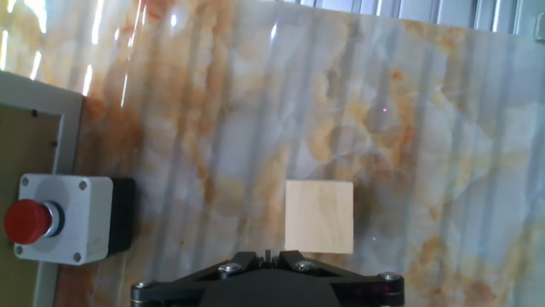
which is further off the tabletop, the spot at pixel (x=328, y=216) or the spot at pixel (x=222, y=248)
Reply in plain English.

It's the spot at pixel (x=328, y=216).

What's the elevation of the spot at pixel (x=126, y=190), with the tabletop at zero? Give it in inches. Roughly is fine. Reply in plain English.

It's 1 inch up.

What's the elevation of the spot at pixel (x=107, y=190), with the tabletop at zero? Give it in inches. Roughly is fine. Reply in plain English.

It's 2 inches up.

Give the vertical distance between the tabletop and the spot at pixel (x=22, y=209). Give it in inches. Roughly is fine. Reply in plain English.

Its height is 4 inches.

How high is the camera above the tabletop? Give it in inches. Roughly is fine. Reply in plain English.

The camera is at 16 inches.

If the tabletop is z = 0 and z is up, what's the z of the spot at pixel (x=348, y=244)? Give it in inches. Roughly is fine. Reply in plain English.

It's 2 inches up.

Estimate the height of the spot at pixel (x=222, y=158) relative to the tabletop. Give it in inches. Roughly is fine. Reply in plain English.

It's 0 inches up.

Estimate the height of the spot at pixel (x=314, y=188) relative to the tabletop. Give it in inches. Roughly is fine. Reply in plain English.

It's 2 inches up.

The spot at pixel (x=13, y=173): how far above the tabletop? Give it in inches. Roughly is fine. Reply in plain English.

Its height is 3 inches.

